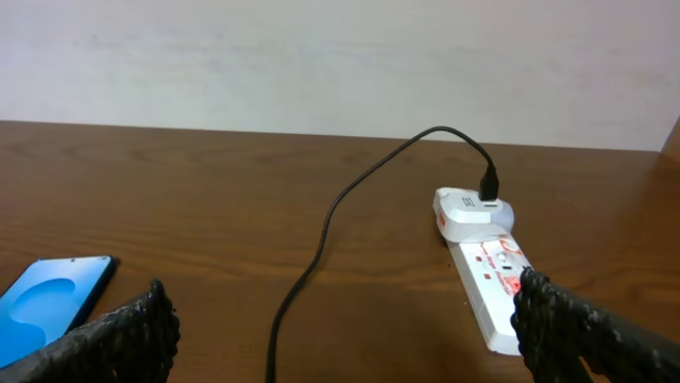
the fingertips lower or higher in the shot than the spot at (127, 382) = higher
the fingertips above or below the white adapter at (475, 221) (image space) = below
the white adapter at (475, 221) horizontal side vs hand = right
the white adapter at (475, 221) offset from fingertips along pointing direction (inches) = 8.4
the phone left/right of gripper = left
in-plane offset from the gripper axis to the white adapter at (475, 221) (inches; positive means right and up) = [5.1, -3.6]
